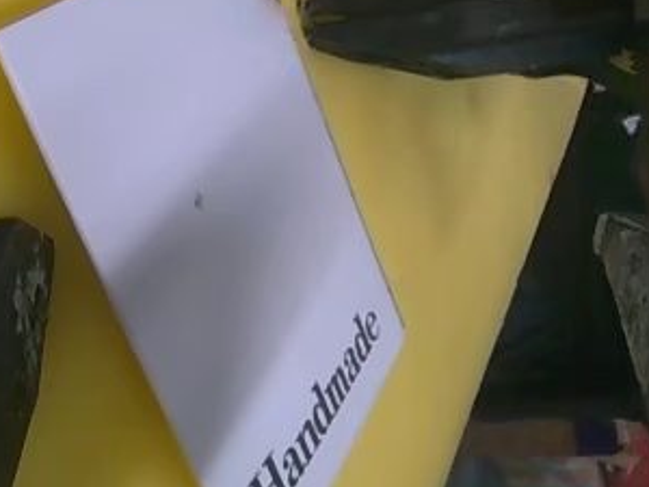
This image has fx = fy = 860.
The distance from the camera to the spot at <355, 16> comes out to 15.3 cm.
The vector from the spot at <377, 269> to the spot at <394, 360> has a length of 1.9 cm.
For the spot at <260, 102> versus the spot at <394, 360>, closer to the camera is the spot at <260, 102>.
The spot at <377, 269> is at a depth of 15.8 cm.
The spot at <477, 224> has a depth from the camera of 21.8 cm.
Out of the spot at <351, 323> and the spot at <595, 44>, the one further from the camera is the spot at <595, 44>.
